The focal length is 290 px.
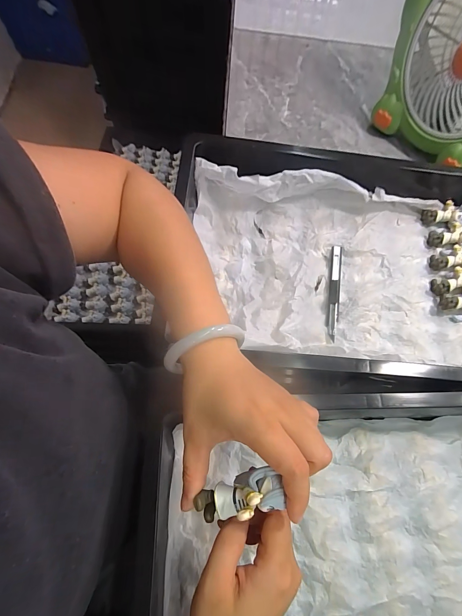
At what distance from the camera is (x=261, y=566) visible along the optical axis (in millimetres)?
144

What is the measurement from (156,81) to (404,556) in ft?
5.604

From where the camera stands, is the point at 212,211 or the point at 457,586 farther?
the point at 212,211

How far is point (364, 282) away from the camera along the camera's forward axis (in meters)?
0.401

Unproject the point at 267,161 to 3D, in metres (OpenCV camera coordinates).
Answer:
(0.054, -0.183, 0.435)

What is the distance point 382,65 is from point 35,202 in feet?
2.452

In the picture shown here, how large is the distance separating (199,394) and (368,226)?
37.6 centimetres

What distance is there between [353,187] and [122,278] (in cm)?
58.6

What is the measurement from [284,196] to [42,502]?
420 millimetres

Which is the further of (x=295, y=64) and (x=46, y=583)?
(x=295, y=64)

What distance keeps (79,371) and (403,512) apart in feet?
1.147

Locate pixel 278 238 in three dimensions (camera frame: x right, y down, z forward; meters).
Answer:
(0.072, -0.087, 0.435)

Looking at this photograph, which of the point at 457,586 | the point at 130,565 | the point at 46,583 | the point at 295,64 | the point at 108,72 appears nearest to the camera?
the point at 46,583

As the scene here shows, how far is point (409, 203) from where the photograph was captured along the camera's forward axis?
1.450ft

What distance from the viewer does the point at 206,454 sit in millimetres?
175

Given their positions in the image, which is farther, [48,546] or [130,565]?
[130,565]

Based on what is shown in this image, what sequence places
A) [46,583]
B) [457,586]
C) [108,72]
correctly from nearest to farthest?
[46,583]
[457,586]
[108,72]

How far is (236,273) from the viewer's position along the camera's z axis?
0.402 meters

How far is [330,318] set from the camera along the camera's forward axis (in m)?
0.369

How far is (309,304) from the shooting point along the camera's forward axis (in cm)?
38.9

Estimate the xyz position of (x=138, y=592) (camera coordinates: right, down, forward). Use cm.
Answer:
(-11.9, 36.4, 30.4)

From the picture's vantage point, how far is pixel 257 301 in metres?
0.379

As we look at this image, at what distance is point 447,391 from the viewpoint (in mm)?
268
